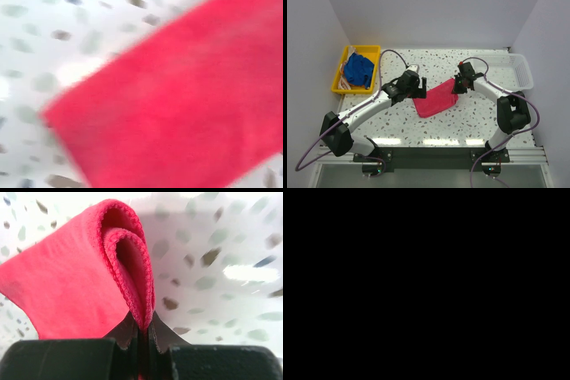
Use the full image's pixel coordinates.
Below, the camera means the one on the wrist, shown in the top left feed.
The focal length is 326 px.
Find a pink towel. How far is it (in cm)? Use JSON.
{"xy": [225, 97], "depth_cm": 28.4}
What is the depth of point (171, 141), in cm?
28.4
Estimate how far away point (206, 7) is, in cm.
27.0
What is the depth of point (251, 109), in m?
0.29
